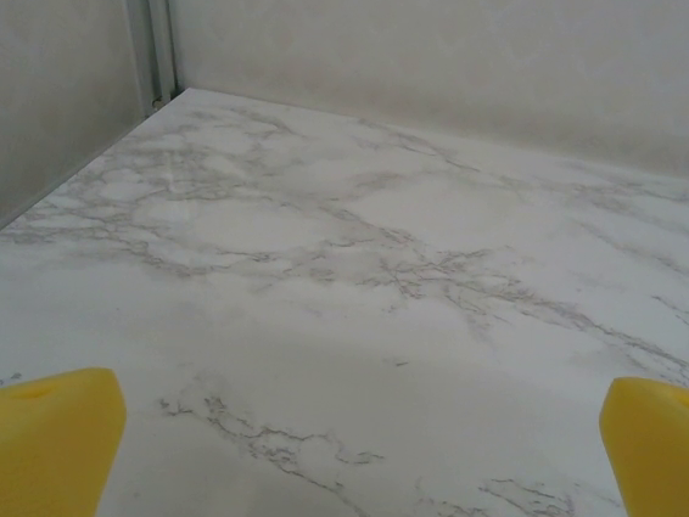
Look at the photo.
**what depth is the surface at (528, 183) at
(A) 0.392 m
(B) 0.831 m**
(A) 0.392 m

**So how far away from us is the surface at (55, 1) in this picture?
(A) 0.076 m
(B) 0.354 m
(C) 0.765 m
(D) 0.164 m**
(B) 0.354 m

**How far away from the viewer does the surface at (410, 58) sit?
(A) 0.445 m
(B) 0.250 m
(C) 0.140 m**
(A) 0.445 m

